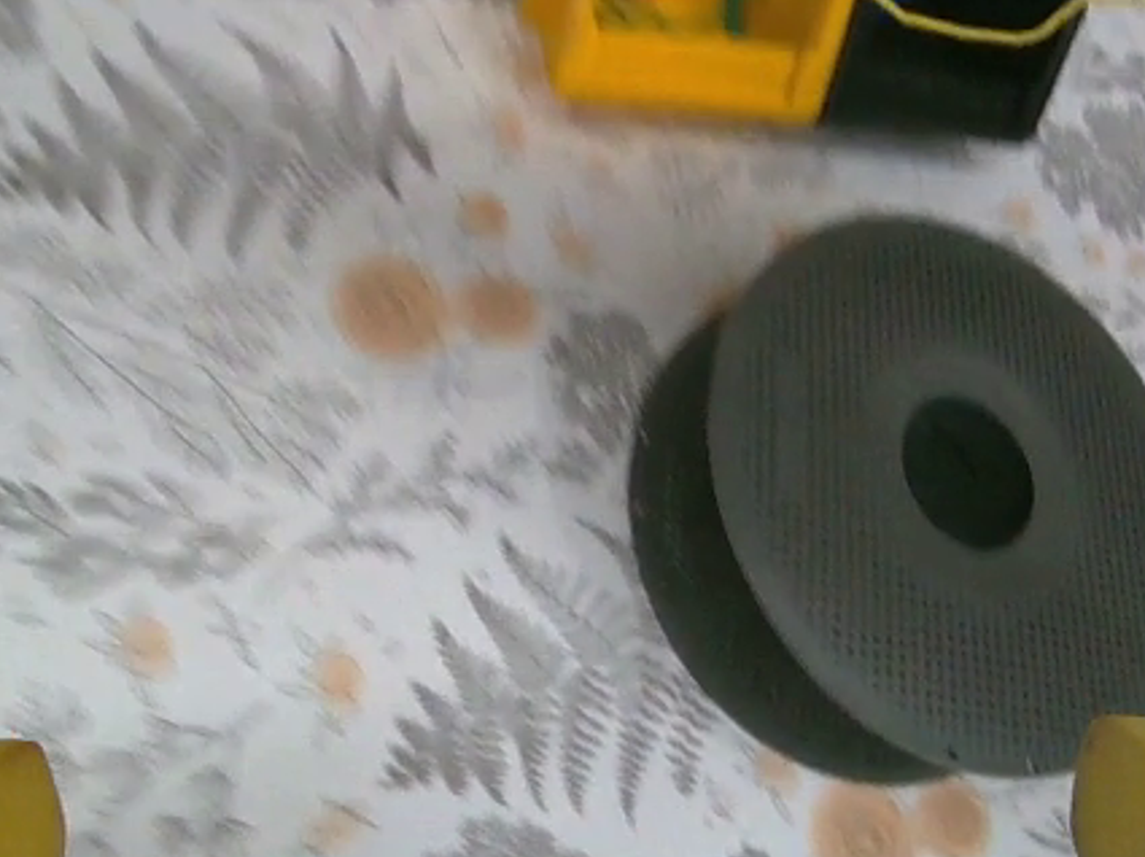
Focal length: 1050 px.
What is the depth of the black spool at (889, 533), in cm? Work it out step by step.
Actual size ≈ 20.4 cm
Edge pixels: (686, 664), (1135, 375)
Apparent size = sqrt((1135 - 686)^2 + (664 - 375)^2) = 534 px
Depth = focal length * actual size / apparent size = 1050 * 20.4 / 534 = 40.1 cm
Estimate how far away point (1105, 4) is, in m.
0.60
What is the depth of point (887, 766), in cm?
36.1
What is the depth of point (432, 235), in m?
0.40
